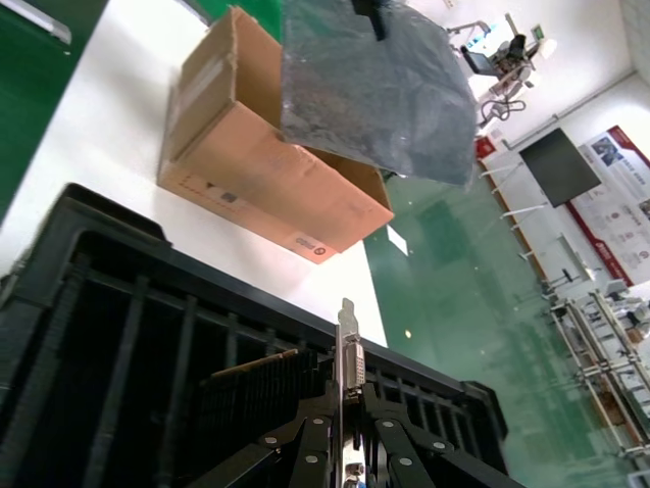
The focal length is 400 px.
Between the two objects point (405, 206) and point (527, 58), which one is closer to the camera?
point (527, 58)

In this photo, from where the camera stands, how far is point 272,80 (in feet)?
2.189

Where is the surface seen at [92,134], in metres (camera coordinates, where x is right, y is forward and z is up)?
(-0.280, 0.479, 0.132)

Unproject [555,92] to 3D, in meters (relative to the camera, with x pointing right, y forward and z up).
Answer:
(4.212, 7.225, 2.769)

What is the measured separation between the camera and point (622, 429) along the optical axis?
5.014 meters

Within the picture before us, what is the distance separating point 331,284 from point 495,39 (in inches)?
284.95

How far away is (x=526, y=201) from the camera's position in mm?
7224

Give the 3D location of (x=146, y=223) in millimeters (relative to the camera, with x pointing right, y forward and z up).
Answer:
(-118, 264, 14)

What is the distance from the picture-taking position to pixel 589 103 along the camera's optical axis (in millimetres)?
7287

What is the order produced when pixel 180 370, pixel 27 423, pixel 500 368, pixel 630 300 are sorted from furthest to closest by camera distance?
pixel 630 300 > pixel 500 368 > pixel 180 370 > pixel 27 423

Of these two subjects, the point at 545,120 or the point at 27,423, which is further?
the point at 545,120

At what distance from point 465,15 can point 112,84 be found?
6.995 meters

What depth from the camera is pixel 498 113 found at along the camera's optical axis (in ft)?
10.083

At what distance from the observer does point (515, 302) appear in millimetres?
5008

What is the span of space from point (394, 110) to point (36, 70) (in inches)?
58.22

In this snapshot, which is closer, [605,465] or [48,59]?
[48,59]

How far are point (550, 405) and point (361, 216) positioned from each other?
430.8 cm

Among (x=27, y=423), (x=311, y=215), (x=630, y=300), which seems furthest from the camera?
(x=630, y=300)

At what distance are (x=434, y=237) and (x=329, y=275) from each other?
10.645 feet

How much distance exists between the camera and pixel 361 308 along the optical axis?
0.726 meters

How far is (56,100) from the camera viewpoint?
1.335 m

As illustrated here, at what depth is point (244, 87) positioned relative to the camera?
668 mm

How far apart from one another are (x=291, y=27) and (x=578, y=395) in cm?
612.0
